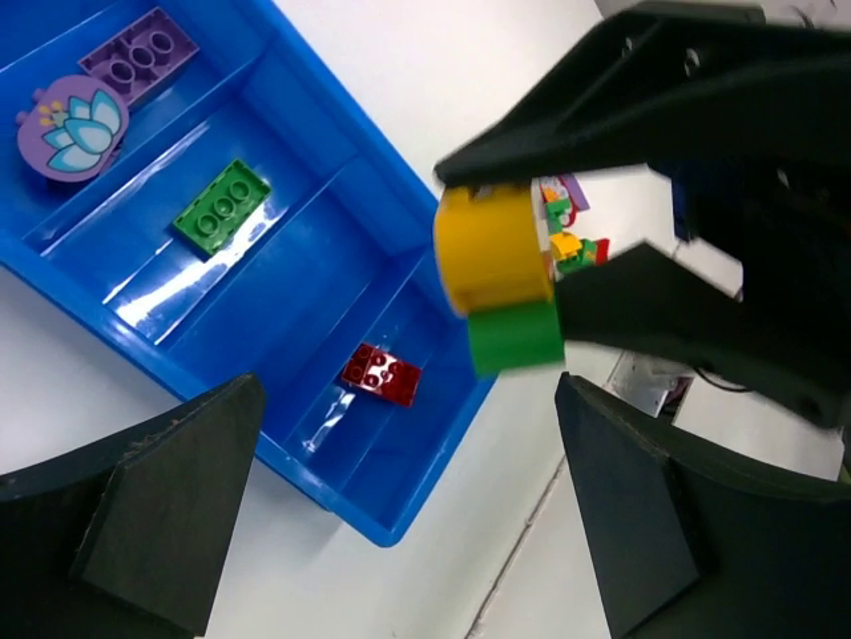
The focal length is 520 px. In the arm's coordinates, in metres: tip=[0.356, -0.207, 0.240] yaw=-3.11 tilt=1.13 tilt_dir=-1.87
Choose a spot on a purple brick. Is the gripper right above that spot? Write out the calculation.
Purple brick: at (142, 59)
Going straight down, the gripper lands at: (220, 395)
Error right in the picture ≈ -0.062 m
Error up in the picture ≈ 0.203 m
Picture right, in the arm's axes = (cos(yaw), sin(yaw)) = (cos(-3.11), sin(-3.11)) = (-1.000, -0.032)
Picture up, in the arm's axes = (-sin(yaw), cos(yaw)) = (0.032, -1.000)
Move = error right · picture right + error up · picture up = -0.062 · (-1.000, -0.032) + 0.203 · (0.032, -1.000) = (0.068, -0.201) m
New position = tip + move = (0.356, -0.207) + (0.068, -0.201) = (0.424, -0.408) m
Length of the move = √(0.068² + (-0.201)²) = 0.212 m
Lined up (within 0.02 m)? 0.212 ≥ 0.02, so no
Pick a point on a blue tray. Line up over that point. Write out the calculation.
Blue tray: at (329, 269)
Going straight down, the gripper lands at: (220, 395)
Error right in the picture ≈ 0.072 m
Error up in the picture ≈ 0.094 m
Picture right, in the arm's axes = (cos(yaw), sin(yaw)) = (cos(-3.11), sin(-3.11)) = (-1.000, -0.032)
Picture up, in the arm's axes = (-sin(yaw), cos(yaw)) = (0.032, -1.000)
Move = error right · picture right + error up · picture up = 0.072 · (-1.000, -0.032) + 0.094 · (0.032, -1.000) = (-0.069, -0.096) m
New position = tip + move = (0.356, -0.207) + (-0.069, -0.096) = (0.287, -0.303) m
Length of the move = √((-0.069)² + (-0.096)²) = 0.118 m
Lined up before the move (within 0.02 m)? 0.118 ≥ 0.02, so no
